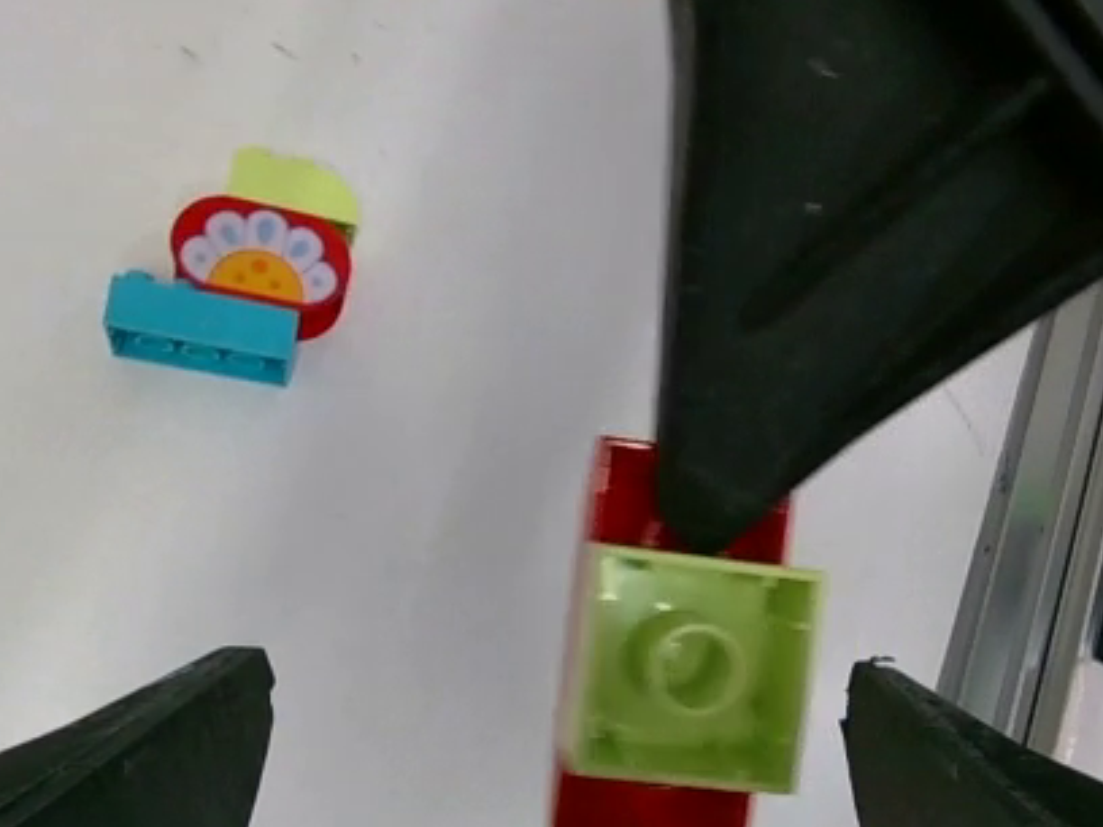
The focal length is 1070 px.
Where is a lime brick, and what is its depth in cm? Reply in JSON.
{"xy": [293, 182], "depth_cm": 39.1}
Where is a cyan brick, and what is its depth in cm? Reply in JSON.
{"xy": [204, 333], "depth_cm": 37.1}
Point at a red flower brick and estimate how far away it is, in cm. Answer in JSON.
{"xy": [263, 258], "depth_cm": 38.2}
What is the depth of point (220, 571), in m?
0.389
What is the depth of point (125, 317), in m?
0.364
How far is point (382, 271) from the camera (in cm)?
42.9
